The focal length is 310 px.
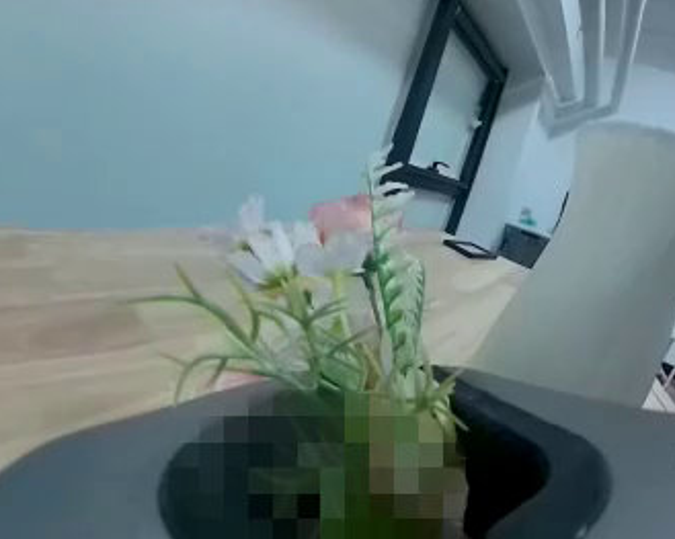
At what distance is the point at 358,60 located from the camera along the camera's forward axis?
3.128 ft

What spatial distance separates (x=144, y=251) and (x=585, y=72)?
2.687m

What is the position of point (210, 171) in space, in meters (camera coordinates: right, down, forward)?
(-0.363, -0.266, 0.825)

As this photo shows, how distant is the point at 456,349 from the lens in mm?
365

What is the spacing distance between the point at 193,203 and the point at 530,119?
1.976 metres

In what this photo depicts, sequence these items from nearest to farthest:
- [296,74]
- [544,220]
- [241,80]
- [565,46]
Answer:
[241,80] < [296,74] < [565,46] < [544,220]

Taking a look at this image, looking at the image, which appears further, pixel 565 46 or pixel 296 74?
pixel 565 46

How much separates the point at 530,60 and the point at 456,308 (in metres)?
1.810

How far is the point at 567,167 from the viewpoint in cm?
222.7

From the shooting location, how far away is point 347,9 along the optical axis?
0.813m

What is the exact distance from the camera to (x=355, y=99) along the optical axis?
1.040 m

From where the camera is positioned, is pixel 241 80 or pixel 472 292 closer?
pixel 472 292

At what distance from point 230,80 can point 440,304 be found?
76.0 cm

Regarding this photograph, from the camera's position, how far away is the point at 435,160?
163.9 centimetres

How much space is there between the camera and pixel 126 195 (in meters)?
0.702

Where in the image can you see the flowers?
(331, 267)

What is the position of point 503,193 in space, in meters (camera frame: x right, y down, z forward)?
(1.098, -0.489, 1.817)

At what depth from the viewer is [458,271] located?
68.2cm

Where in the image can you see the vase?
[616, 259]
